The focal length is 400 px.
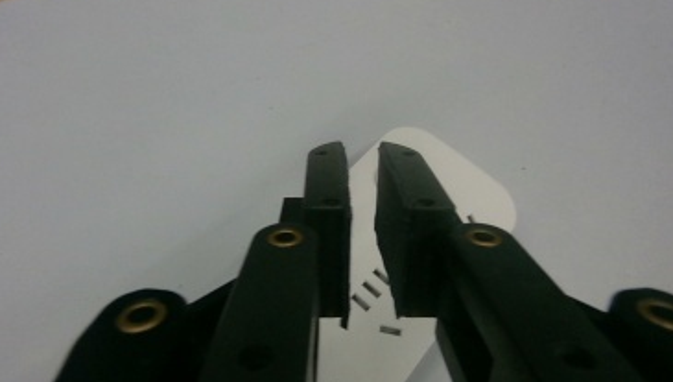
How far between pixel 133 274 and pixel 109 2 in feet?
0.58

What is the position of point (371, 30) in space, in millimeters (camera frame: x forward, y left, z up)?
(252, -22, 101)

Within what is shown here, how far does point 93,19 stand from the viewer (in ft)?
0.78

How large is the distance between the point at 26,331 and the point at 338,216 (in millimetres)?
156

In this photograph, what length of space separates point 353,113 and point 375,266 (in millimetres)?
101

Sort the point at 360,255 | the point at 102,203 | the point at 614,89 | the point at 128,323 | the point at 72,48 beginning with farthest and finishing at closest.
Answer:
the point at 614,89 > the point at 72,48 > the point at 102,203 > the point at 360,255 > the point at 128,323

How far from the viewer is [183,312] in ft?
0.20

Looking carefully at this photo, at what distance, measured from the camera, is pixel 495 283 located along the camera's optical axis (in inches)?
2.61

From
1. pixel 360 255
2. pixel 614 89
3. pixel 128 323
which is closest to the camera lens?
pixel 128 323

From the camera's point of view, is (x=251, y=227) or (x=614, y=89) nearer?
(x=251, y=227)

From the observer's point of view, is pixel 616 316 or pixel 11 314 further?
pixel 11 314

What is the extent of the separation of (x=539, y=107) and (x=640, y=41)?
104 mm

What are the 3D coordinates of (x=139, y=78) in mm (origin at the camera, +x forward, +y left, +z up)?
(220, 110, 63)

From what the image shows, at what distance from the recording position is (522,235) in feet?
0.65

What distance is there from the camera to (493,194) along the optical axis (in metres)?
0.17

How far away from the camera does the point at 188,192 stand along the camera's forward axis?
19.2 centimetres

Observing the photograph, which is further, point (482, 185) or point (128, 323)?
point (482, 185)

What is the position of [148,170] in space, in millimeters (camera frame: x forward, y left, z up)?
(195, 93, 10)

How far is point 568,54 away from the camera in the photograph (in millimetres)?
257

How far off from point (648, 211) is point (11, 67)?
1.153ft

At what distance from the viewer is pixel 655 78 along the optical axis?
0.25 meters

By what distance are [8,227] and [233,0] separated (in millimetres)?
178

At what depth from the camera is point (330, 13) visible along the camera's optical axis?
256 mm
